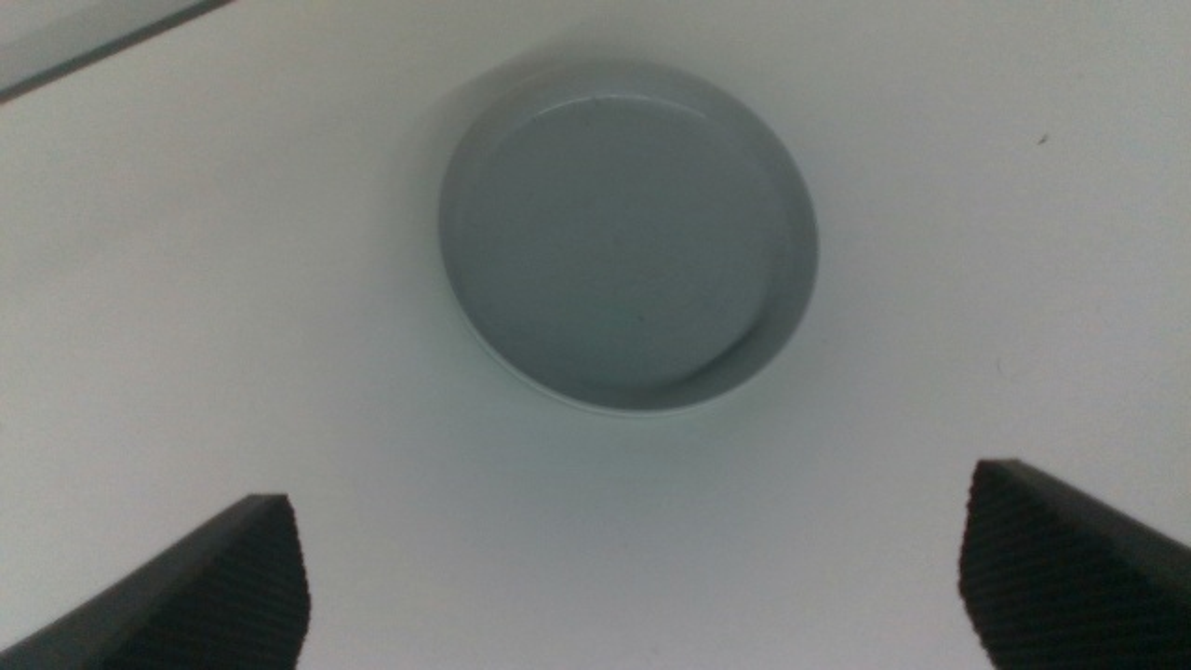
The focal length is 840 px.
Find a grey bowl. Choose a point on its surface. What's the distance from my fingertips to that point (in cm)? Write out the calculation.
Where the fingertips would meet: at (631, 541), depth ≈ 11.9 cm
Grey bowl: at (629, 241), depth ≈ 42.2 cm
Forward = object depth − fingertip depth = 42.2 − 11.9 = 30.3 cm
Right of the fingertips ≈ 0.9 cm
Down from the fingertips ≈ -7.8 cm
Total distance = √(forward² + right² + down²) = √(30.3² + 0.9² + (-7.8)²) = 31.3 cm
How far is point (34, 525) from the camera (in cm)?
35.1
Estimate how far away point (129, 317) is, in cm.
38.2
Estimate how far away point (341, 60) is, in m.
0.436
